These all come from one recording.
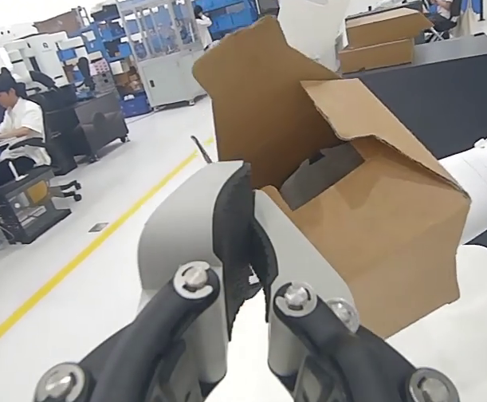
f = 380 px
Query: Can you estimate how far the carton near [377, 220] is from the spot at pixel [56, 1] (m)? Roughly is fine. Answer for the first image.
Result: 8.5
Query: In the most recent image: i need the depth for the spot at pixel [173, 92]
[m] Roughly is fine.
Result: 6.3
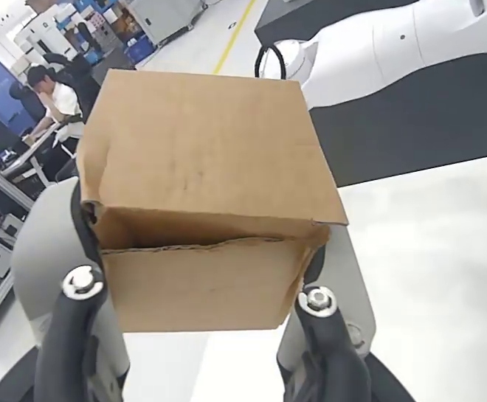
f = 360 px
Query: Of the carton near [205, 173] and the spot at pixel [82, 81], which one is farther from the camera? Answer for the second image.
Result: spot at pixel [82, 81]
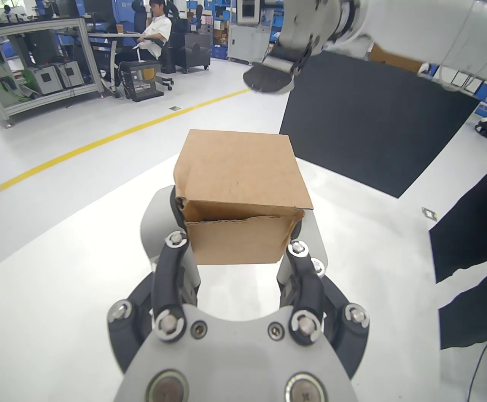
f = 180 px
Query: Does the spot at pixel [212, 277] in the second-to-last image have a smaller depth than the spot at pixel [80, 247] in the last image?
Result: Yes
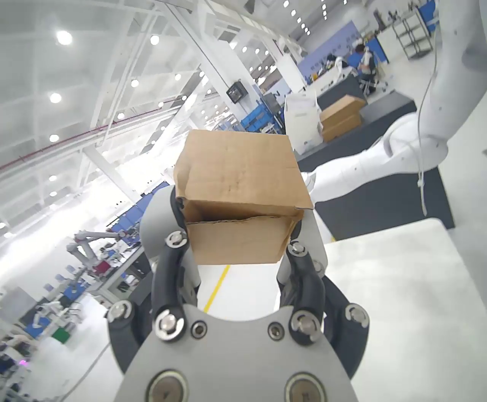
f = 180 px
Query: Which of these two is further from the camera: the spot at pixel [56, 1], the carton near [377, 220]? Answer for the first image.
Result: spot at pixel [56, 1]
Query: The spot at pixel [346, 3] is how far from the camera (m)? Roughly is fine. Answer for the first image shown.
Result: 1.1
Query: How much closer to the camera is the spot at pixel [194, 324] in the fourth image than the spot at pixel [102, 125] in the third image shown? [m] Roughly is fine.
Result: 1.8
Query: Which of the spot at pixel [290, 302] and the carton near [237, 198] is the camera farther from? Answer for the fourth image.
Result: carton near [237, 198]
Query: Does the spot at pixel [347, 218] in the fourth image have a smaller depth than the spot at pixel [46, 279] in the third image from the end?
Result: No
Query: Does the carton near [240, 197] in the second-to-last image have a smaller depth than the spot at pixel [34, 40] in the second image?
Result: Yes
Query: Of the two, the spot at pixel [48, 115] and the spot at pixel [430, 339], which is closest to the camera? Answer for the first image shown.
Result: spot at pixel [430, 339]
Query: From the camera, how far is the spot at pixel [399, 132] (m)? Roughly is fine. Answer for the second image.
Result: 1.3
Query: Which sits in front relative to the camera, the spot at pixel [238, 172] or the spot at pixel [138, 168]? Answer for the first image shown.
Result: spot at pixel [238, 172]
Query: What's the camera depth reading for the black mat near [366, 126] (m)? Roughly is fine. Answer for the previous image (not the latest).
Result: 0.8
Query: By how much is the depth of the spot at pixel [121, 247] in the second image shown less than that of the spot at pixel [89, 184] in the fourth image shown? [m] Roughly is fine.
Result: 7.0
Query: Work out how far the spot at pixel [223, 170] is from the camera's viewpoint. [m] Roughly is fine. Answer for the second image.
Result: 0.1
